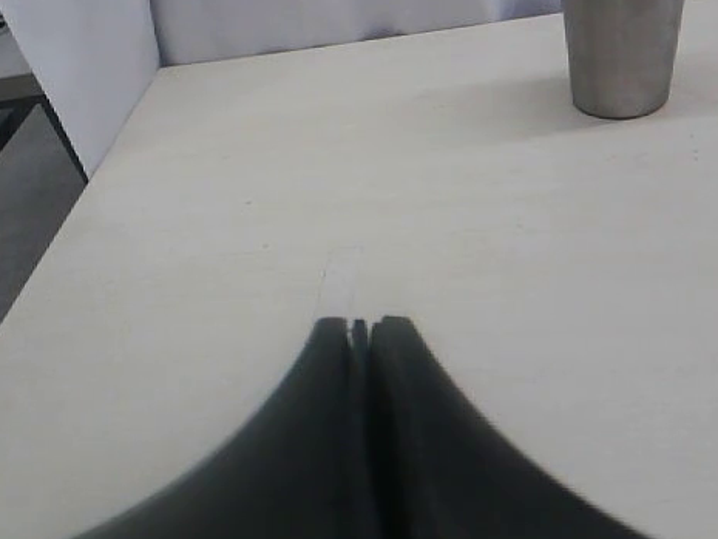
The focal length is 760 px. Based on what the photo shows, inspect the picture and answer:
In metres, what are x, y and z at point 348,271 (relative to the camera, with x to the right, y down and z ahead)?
(-0.006, 0.001, 0.425)

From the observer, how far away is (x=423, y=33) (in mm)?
657

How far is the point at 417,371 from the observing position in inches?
3.83

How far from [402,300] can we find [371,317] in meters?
0.019

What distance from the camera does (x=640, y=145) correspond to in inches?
18.33

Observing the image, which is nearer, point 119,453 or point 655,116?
point 119,453

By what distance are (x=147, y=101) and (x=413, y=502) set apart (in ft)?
2.073

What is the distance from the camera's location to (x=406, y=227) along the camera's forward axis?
0.446 m

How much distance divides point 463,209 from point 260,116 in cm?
21.6

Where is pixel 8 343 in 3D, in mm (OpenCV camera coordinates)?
(-192, 40, 430)

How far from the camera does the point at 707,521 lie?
0.922ft

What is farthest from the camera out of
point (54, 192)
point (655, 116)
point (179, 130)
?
point (54, 192)

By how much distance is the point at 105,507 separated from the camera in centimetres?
33.6

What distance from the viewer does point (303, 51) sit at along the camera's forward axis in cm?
67.4

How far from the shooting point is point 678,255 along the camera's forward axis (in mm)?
386

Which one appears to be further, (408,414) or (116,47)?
(116,47)

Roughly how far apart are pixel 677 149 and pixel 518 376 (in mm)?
203

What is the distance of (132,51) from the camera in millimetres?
628

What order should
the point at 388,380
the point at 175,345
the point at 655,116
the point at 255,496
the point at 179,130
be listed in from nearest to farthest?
1. the point at 255,496
2. the point at 388,380
3. the point at 175,345
4. the point at 655,116
5. the point at 179,130

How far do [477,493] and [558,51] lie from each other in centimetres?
56.5

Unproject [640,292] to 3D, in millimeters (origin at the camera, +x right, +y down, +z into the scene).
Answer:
(137, 11, 371)

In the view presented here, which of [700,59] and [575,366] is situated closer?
[575,366]

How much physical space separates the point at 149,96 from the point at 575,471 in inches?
19.58
